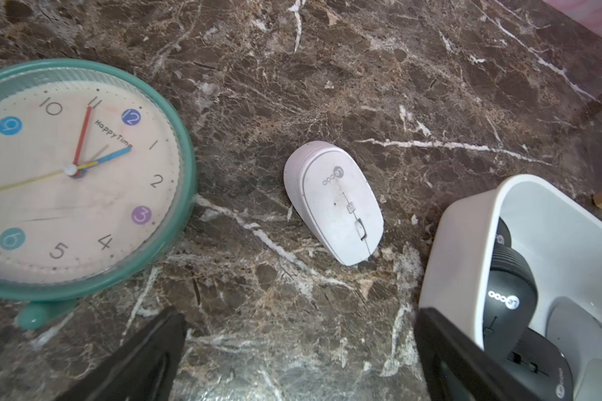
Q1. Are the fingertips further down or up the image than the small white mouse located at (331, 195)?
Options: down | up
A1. down

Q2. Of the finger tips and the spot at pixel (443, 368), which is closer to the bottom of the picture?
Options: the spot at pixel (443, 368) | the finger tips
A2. the spot at pixel (443, 368)

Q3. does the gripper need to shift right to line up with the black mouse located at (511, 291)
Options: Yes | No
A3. Yes

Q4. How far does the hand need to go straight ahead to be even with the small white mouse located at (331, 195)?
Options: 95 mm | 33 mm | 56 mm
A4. 95 mm

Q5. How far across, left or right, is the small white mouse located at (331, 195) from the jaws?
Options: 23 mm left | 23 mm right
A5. 23 mm right

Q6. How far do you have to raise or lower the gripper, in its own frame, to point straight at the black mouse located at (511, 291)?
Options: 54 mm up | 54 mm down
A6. 54 mm down

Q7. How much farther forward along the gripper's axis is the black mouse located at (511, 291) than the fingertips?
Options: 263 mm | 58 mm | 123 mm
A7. 58 mm

